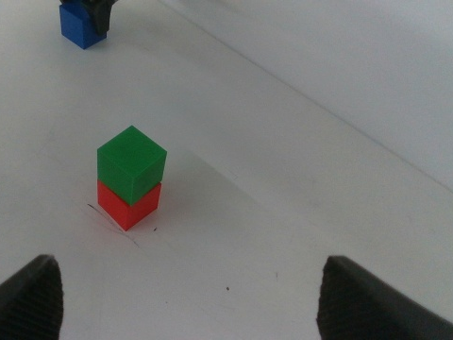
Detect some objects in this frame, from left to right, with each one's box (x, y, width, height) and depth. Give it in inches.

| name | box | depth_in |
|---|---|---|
| green cube | [97, 126, 70, 80] | 16.3 |
| red cube | [97, 179, 64, 52] | 18.0 |

